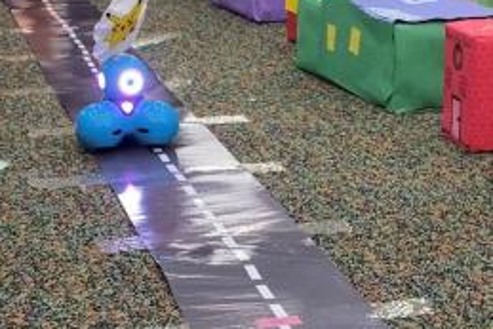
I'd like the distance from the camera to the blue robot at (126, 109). Close to 320.1 centimetres.
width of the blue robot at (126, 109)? 16.1 centimetres wide.
